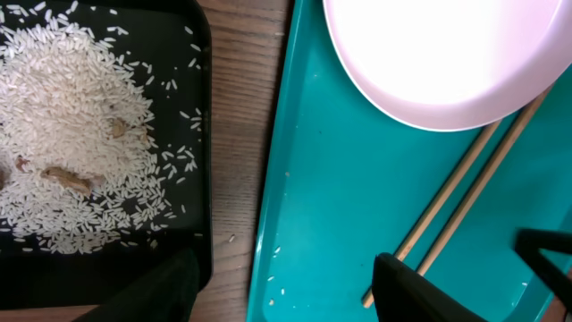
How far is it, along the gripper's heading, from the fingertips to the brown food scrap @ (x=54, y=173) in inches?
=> about 3.6 inches
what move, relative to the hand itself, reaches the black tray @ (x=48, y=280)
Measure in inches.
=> left: 6.4 inches; down: 3.4 inches; forward: 2.7 inches
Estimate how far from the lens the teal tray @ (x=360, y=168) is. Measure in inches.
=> about 8.7 inches
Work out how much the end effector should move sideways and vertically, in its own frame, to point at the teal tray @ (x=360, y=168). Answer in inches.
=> right: 2.2 inches; down: 1.2 inches
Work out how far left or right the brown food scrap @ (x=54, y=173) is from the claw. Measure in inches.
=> left: 5.8 inches
